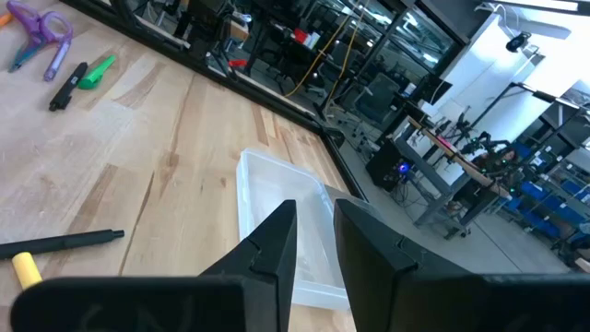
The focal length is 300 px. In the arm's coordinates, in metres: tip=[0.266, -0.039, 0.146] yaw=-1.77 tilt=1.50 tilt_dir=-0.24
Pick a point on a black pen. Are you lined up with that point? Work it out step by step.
Black pen: pixel (62, 98)
Where the gripper would land if lowered straight down: below the image
Error right in the image ≈ -0.221 m
Error up in the image ≈ 0.233 m
Image right, in the arm's axes = (cos(yaw), sin(yaw)) = (cos(-1.77), sin(-1.77)) = (-0.198, -0.980)
Image up, in the arm's axes = (-sin(yaw), cos(yaw)) = (0.980, -0.198)
Move = error right × image right + error up × image up = -0.221 × (-0.198, -0.980) + 0.233 × (0.980, -0.198) = (0.272, 0.170) m
Target = tip + move = (0.266, -0.039) + (0.272, 0.170) = (0.538, 0.131) m
Distance to move = √(0.272² + 0.170²) = 0.321 m
Lined up (within 0.02 m)? 0.321 ≥ 0.02, so no
